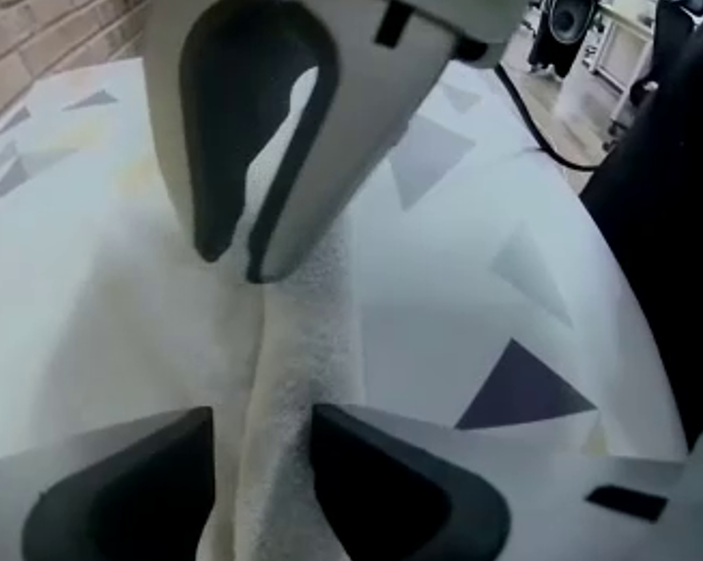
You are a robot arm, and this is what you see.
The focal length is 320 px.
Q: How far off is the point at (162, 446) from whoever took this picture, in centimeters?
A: I'd say 6.6 cm.
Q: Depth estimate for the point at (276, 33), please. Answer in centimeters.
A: Roughly 10.0 cm from the viewpoint.
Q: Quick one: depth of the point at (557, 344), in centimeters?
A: 17.1 cm.
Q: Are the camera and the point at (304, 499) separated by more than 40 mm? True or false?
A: true
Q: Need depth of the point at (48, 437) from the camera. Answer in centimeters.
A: 9.9 cm from the camera.
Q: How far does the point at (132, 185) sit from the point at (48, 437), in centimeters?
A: Just about 17.2 cm.
